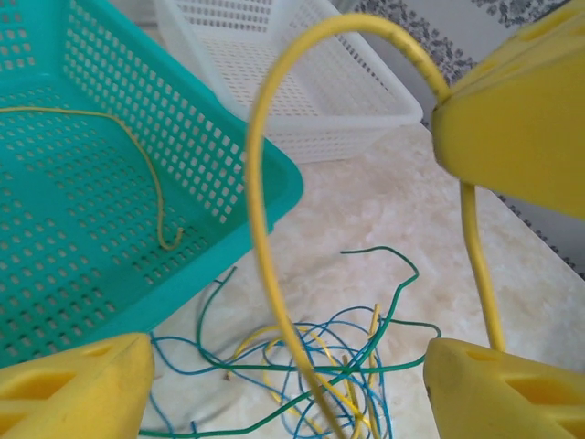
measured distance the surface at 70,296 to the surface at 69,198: 0.095m
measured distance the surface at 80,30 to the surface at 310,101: 0.304m
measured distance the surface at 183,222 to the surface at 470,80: 0.303m
